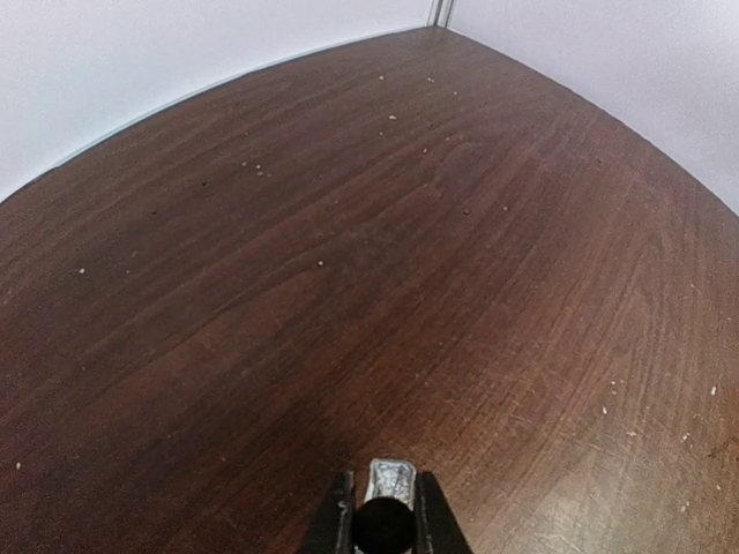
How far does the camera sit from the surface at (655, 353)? 22.7 cm.
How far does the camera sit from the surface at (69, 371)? 16.0 cm.
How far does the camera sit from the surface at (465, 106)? 36.9 cm.
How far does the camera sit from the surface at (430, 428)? 17.9 cm.
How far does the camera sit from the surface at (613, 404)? 20.0 cm.
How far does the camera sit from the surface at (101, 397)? 15.7 cm.
